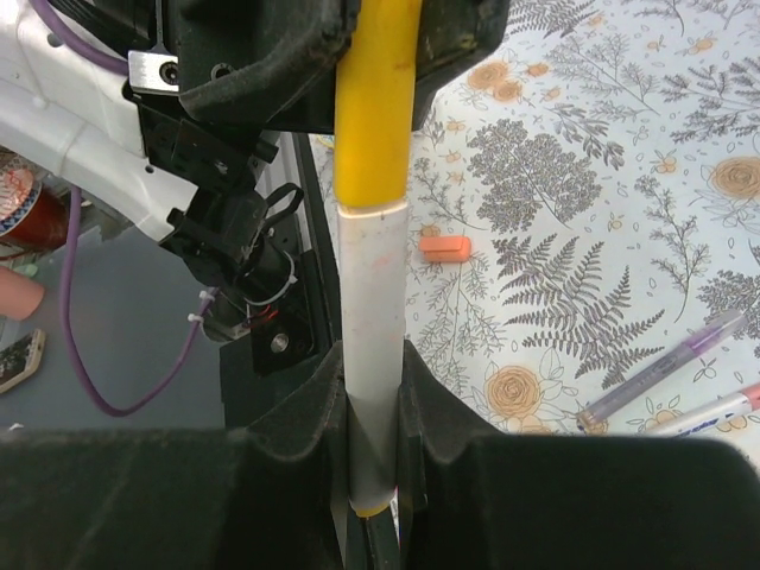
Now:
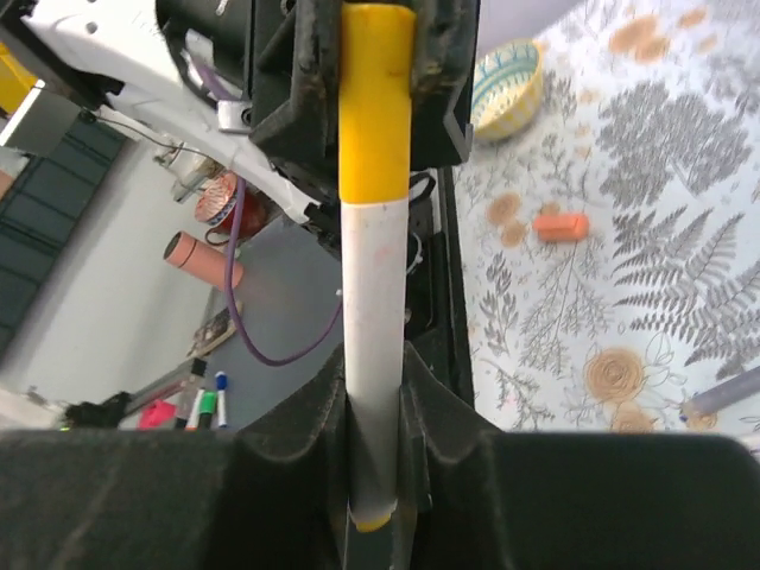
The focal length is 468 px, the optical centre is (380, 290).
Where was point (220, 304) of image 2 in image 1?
[10, 335]
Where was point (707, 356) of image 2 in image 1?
[592, 368]
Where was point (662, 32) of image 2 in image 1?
[513, 77]
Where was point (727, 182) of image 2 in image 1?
[587, 213]
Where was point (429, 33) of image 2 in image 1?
moved
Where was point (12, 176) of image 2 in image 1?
out of view
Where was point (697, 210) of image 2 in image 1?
[566, 236]
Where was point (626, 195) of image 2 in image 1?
[502, 220]
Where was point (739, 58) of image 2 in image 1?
[580, 109]
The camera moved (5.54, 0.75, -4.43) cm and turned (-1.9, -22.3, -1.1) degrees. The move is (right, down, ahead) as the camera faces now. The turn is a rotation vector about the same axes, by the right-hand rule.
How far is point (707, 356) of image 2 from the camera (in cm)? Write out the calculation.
Same point in image 1: (592, 368)
Lens distortion: small
Corrected for the turn = (592, 368) rotated by (1.9, 22.3, 1.1) degrees = (871, 382)
Disparity in x = 871 - 707 = 164 px
Pixels from centre = 871 - 380 = 491 px
Depth = (focal length * move right - pixels from centre * move ahead) / disparity = (468 * 5.54 - 491 * (-4.43)) / 164 = (2592.72 - (-2175.13)) / 164 = 4767.85 / 164 = 29.1 cm
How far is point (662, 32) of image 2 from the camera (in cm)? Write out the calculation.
Same point in image 1: (513, 77)
Lens distortion: small
Corrected for the turn = (513, 77) rotated by (1.9, 22.3, 1.1) degrees = (759, 12)
Disparity in x = 759 - 662 = 97 px
Pixels from centre = 759 - 380 = 379 px
Depth = (focal length * move right - pixels from centre * move ahead) / disparity = (468 * 5.54 - 379 * (-4.43)) / 97 = (2592.72 - (-1678.97)) / 97 = 4271.69 / 97 = 44.0 cm
